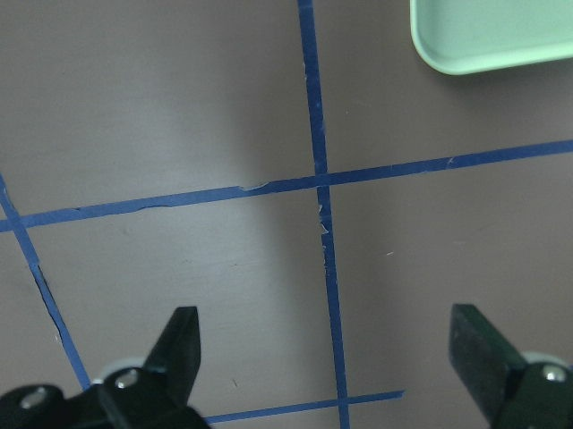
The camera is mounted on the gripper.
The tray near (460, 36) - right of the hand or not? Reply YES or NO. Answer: YES.
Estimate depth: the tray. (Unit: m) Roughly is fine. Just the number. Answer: 0.29
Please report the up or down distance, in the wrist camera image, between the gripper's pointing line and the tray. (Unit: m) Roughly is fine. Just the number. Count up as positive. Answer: 0.13
